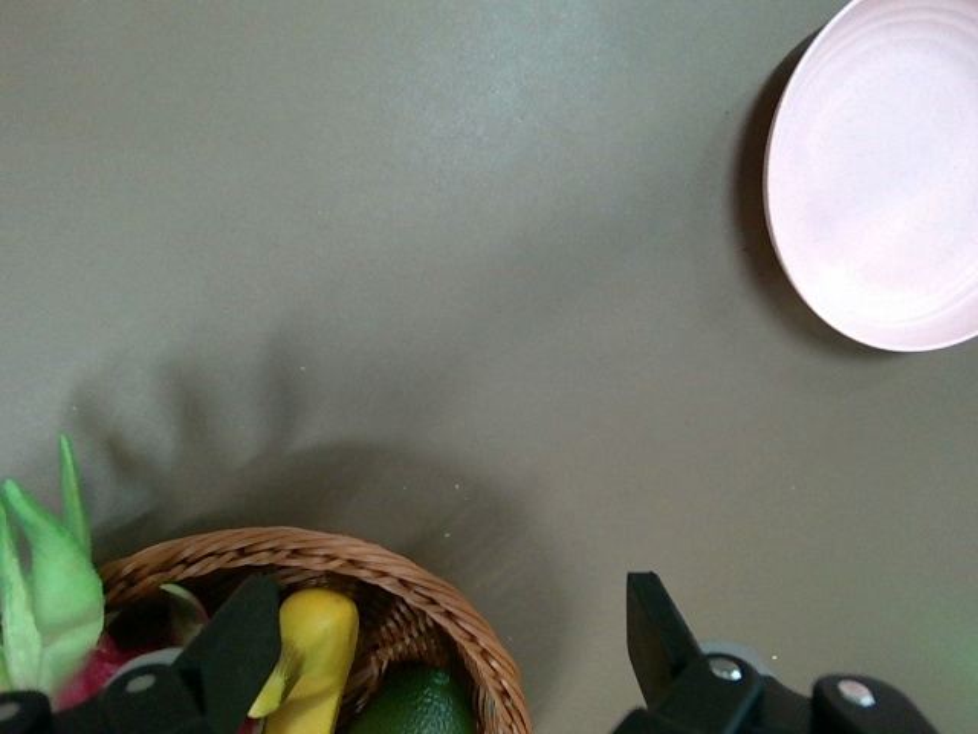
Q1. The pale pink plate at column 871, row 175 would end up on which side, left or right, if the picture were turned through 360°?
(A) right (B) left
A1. A

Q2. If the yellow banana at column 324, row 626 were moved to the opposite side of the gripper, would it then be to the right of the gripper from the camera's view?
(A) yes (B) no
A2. A

